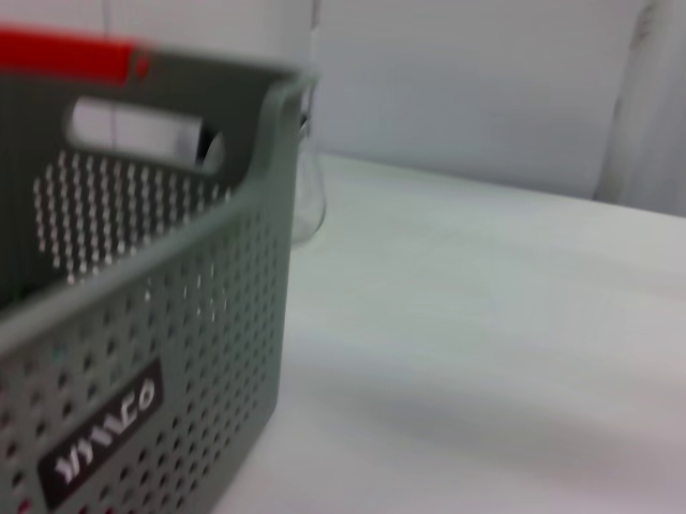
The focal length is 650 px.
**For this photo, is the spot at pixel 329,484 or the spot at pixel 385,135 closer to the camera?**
the spot at pixel 329,484

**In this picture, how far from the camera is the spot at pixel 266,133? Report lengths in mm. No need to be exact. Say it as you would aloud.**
two hundred seventy-one millimetres

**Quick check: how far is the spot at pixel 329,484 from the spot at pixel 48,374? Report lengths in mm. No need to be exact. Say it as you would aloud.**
one hundred ninety-five millimetres

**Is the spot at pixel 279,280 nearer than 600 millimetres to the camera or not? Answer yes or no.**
yes

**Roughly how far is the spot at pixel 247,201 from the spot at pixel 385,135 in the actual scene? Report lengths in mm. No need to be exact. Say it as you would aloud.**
six hundred forty-five millimetres

